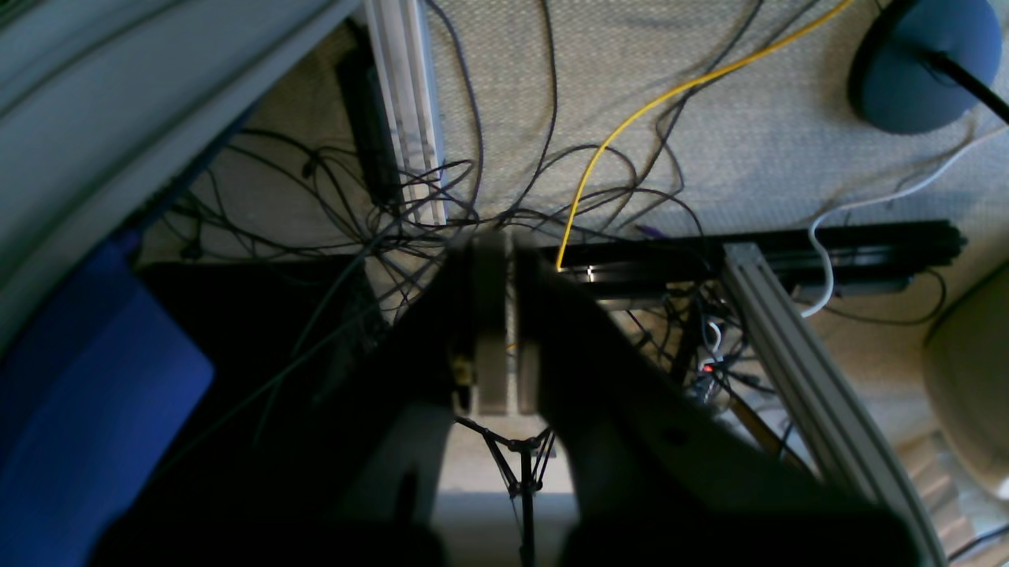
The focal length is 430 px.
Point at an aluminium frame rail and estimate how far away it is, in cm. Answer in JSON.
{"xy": [797, 369], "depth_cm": 58.2}
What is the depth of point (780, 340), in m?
0.618
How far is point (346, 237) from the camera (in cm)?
80.1
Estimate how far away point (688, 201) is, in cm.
75.0
